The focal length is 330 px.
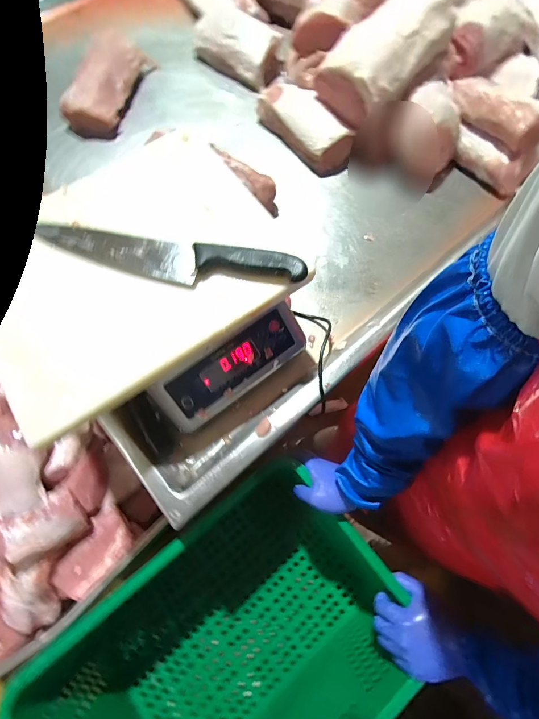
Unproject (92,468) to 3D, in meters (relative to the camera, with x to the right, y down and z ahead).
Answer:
(-0.362, 0.224, 0.674)

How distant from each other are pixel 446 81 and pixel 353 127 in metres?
0.182

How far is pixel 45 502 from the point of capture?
59.9 centimetres

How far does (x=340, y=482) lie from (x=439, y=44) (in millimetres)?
731

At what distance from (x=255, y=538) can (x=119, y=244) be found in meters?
0.633

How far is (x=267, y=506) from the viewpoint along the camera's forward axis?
726mm

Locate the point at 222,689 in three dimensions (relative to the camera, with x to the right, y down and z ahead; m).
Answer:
(-0.090, 0.633, 0.631)

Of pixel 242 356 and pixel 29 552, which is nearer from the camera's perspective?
pixel 242 356

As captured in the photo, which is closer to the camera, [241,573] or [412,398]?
[412,398]

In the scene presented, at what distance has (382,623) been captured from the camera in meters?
0.479

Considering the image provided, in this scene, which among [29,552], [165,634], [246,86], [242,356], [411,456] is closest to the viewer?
[411,456]

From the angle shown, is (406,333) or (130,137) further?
(130,137)

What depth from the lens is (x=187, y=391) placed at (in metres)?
0.439

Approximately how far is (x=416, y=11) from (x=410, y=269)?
38.6 cm

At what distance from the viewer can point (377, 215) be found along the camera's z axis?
61.0cm

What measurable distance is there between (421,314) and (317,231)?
362mm

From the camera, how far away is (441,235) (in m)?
0.603

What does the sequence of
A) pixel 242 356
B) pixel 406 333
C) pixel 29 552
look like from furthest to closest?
pixel 29 552
pixel 242 356
pixel 406 333

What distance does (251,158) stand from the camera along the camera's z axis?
0.644 meters

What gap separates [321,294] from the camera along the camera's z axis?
1.839 ft

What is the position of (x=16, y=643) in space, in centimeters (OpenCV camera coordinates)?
(-44.2, 49.6, 57.0)

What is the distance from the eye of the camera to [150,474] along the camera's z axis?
441 millimetres

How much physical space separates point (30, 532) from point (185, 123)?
83.1 centimetres
